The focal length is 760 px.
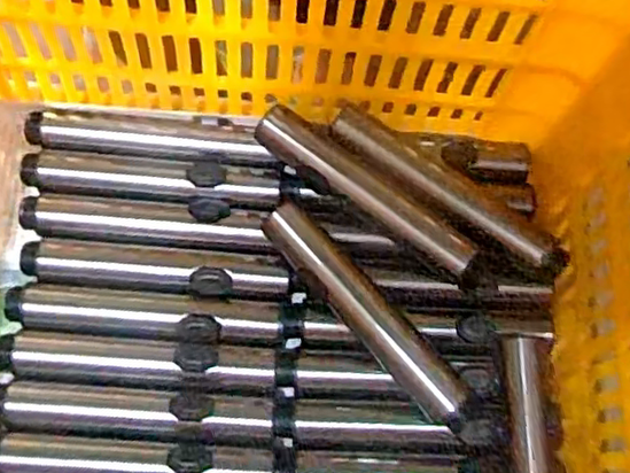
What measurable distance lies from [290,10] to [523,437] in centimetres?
24.4

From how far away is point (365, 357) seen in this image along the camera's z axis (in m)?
0.405

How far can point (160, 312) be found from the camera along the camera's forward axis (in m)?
0.415

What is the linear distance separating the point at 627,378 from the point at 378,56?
0.205m

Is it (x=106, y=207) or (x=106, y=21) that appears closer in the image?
(x=106, y=21)

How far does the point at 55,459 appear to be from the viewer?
0.387 meters

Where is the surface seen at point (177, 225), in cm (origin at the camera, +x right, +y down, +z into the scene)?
(-7.9, -0.6, 43.4)

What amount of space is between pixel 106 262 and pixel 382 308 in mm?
156

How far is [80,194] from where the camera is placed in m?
0.438

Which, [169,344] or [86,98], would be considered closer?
[169,344]

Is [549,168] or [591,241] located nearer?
[591,241]

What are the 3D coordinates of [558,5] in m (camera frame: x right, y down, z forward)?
(0.116, -0.111, 0.363)

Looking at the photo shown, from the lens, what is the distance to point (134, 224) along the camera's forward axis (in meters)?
0.434

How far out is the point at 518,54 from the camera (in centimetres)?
39.8

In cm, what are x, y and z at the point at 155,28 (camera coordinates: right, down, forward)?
(-8.3, -10.9, 39.7)

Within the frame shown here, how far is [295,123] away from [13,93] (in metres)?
0.173

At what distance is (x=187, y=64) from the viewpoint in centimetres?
42.3

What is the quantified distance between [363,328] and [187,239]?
11.3cm

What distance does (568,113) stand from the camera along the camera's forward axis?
420 mm

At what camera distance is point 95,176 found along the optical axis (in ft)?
1.448
